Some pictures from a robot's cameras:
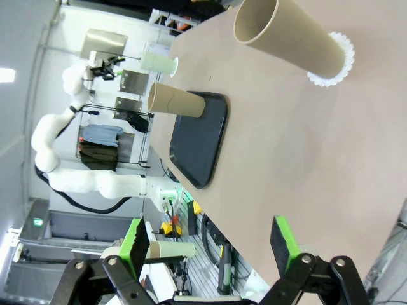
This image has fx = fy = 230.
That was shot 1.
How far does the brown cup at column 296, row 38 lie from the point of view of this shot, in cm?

22.8

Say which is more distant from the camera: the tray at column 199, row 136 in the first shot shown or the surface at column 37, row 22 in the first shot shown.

surface at column 37, row 22 in the first shot shown

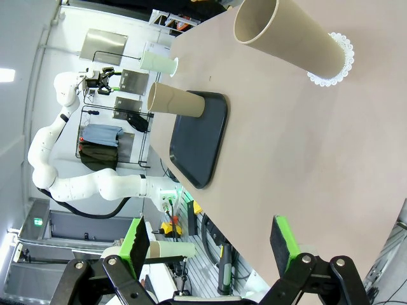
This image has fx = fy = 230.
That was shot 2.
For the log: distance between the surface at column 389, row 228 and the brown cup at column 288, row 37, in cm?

25.7

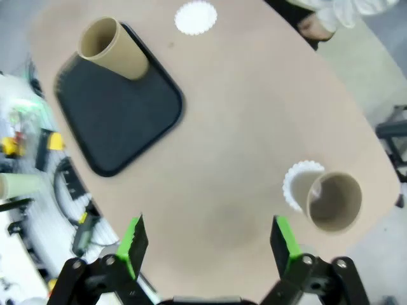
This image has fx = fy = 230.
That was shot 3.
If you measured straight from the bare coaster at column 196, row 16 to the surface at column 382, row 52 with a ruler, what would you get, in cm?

150.6

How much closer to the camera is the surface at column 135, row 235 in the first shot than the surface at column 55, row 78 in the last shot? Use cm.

40.1

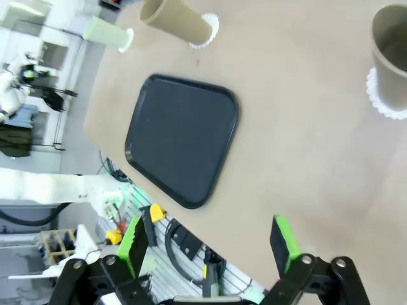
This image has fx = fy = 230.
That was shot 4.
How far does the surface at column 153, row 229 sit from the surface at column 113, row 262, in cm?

73.8

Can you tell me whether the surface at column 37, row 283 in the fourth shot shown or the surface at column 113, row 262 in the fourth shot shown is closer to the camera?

surface at column 113, row 262 in the fourth shot shown

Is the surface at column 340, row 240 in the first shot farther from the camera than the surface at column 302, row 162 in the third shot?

no

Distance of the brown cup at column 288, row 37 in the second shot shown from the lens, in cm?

22.5

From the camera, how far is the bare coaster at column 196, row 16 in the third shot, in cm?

45.7

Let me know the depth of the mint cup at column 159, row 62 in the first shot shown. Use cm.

95.4

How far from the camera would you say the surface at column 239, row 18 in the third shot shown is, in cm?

44.2

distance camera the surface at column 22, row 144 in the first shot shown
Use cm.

297.0

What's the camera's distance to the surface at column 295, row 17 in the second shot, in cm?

21.0

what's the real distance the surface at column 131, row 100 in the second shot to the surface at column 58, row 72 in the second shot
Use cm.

152.9

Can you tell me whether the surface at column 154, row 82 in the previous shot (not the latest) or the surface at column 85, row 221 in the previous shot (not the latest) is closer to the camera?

surface at column 154, row 82 in the previous shot (not the latest)

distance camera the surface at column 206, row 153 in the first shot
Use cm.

62.9

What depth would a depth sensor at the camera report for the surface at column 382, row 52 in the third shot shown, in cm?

114.4

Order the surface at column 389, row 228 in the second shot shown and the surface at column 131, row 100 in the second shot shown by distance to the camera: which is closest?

surface at column 389, row 228 in the second shot shown

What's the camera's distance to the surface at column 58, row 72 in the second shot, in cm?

334.4

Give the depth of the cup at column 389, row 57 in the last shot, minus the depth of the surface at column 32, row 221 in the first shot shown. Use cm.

-323.6

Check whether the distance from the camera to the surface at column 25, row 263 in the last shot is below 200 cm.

no

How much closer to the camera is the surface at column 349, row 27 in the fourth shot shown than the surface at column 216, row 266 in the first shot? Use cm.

47.7

